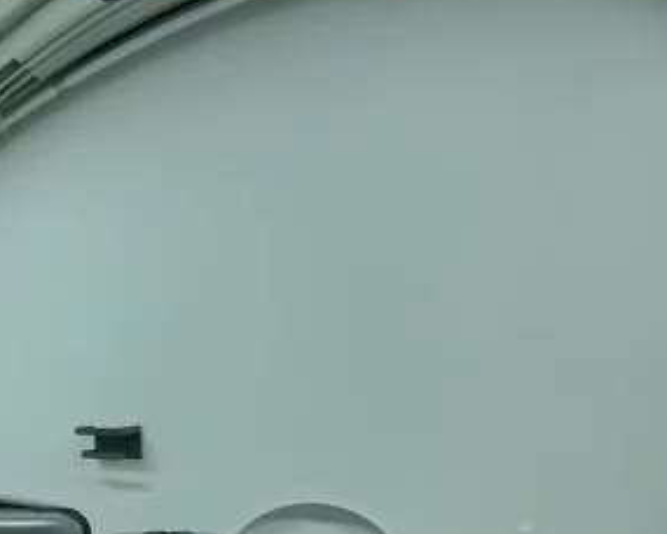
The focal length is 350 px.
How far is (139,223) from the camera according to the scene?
0.97 m

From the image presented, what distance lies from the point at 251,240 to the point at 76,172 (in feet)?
2.47

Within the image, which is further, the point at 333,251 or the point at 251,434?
the point at 333,251

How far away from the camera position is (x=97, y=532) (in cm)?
65.3

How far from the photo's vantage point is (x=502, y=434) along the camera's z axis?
2.468 feet

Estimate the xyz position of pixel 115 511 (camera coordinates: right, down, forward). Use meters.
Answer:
(-0.552, 0.667, 0.681)

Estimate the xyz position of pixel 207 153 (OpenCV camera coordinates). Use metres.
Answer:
(-0.347, -0.351, 1.032)

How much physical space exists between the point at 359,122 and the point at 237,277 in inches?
21.04

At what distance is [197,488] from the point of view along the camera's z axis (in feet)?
2.34

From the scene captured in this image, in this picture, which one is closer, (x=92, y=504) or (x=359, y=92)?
(x=92, y=504)

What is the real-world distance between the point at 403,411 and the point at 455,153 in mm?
640

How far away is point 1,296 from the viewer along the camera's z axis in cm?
92.7

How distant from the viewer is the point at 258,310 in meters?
0.86

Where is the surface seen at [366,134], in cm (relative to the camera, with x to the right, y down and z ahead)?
(9.8, -34.8, 101.3)

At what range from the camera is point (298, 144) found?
1.01 metres

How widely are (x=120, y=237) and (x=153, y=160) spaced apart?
275 mm

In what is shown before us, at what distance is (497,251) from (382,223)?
0.890 feet

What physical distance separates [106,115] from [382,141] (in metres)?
0.96

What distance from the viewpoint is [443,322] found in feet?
2.75

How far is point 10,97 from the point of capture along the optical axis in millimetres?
1156
